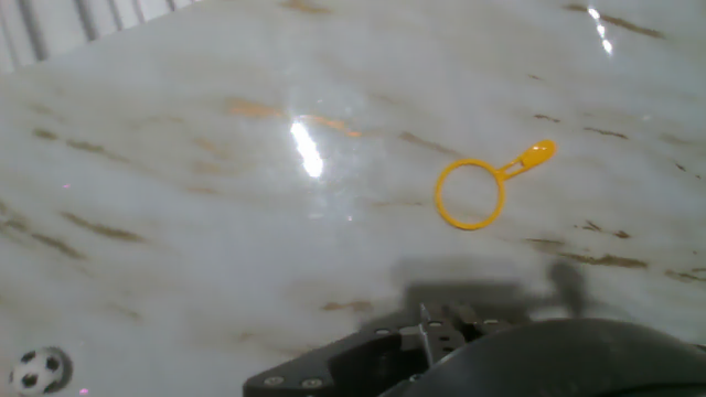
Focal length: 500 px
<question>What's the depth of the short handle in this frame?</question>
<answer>~16.7 in</answer>
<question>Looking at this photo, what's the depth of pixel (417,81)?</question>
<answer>~16.8 in</answer>
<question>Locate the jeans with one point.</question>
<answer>I'd need a view that shows the jeans, and this one doesn't.</answer>
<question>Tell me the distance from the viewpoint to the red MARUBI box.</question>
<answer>I don't see a red MARUBI box.</answer>
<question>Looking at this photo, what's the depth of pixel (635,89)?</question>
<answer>~16.9 in</answer>
